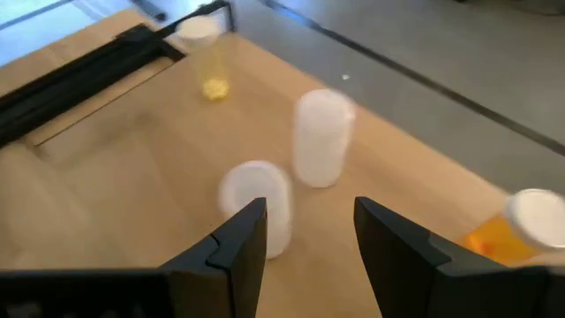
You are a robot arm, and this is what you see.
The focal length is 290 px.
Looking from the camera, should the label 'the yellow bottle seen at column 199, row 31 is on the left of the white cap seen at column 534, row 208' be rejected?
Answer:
no
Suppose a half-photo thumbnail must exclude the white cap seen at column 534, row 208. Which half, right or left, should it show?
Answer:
left
